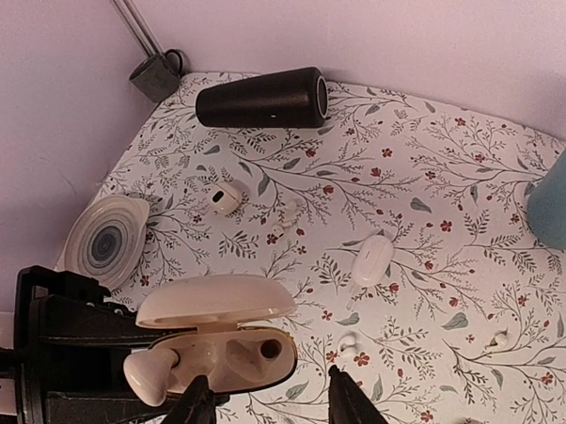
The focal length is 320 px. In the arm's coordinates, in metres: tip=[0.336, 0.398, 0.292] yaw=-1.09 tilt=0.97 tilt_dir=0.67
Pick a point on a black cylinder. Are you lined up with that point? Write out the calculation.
Black cylinder: pixel (262, 97)
Going straight down, the gripper lands at: (276, 387)
Gap right in the image ≈ -0.056 m
Gap up in the image ≈ 0.392 m
Image right, in the arm's axes = (cos(yaw), sin(yaw)) = (cos(-1.09), sin(-1.09)) = (0.462, -0.887)
Image up, in the arm's axes = (-sin(yaw), cos(yaw)) = (0.887, 0.462)
Move = gap right × image right + gap up × image up = -0.056 × (0.462, -0.887) + 0.392 × (0.887, 0.462) = (0.322, 0.231) m
Target = tip + move = (0.336, 0.398) + (0.322, 0.231) = (0.658, 0.629) m
Length of the move = √(0.322² + 0.231²) = 0.396 m
Lined up (within 0.02 m)? 0.396 ≥ 0.02, so no
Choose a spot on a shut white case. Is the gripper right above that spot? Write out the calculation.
Shut white case: pixel (371, 259)
Going straight down, the gripper lands at: (276, 387)
Gap right in the image ≈ 0.056 m
Gap up in the image ≈ 0.138 m
Image right, in the arm's axes = (cos(yaw), sin(yaw)) = (cos(-1.09), sin(-1.09)) = (0.462, -0.887)
Image up, in the arm's axes = (-sin(yaw), cos(yaw)) = (0.887, 0.462)
Move = gap right × image right + gap up × image up = 0.056 × (0.462, -0.887) + 0.138 × (0.887, 0.462) = (0.148, 0.014) m
Target = tip + move = (0.336, 0.398) + (0.148, 0.014) = (0.484, 0.412) m
Length of the move = √(0.148² + 0.014²) = 0.149 m
Lined up (within 0.02 m)? 0.149 ≥ 0.02, so no
